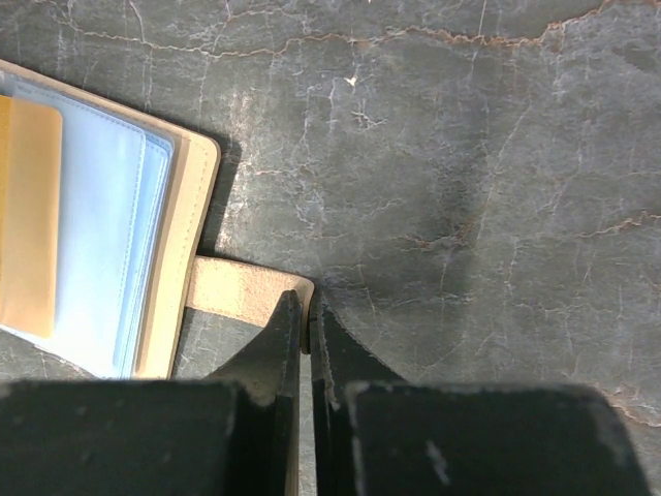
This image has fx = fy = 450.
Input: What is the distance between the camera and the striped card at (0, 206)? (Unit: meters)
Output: The striped card at (0, 206) sits about 0.154 meters away.
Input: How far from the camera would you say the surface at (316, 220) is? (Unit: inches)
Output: Roughly 5.8 inches.
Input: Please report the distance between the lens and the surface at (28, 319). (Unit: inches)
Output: The surface at (28, 319) sits about 6.5 inches away.
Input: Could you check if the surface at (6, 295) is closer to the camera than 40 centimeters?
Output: Yes.
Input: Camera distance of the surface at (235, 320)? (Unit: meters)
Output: Depth: 0.160 meters.
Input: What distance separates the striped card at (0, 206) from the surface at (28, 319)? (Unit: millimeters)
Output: That's roughly 44 millimeters.
